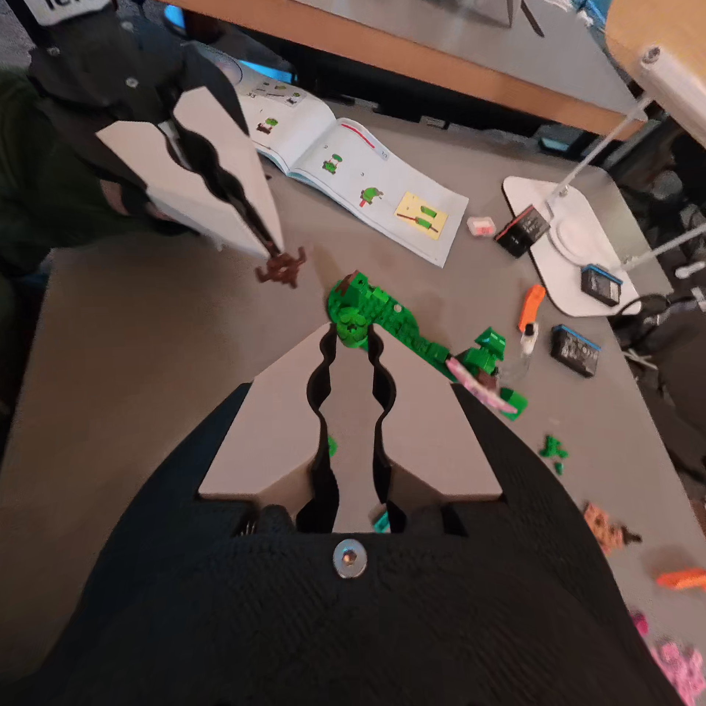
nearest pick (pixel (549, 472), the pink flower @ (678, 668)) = pixel (549, 472)
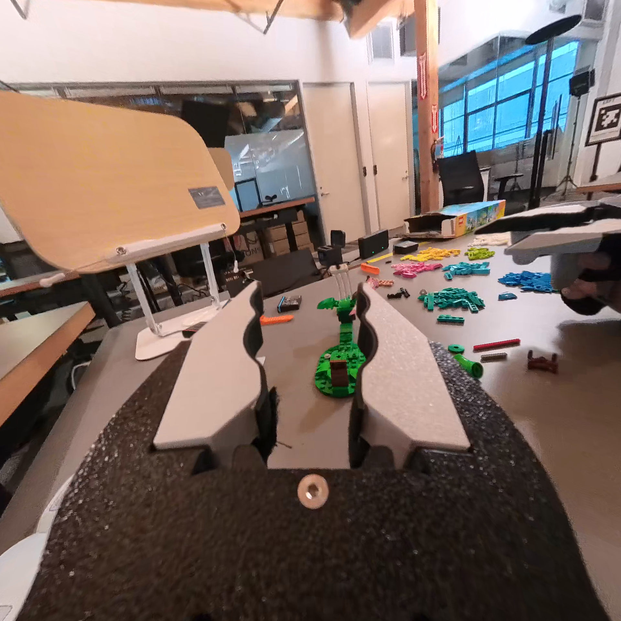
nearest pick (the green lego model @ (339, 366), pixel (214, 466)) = pixel (214, 466)
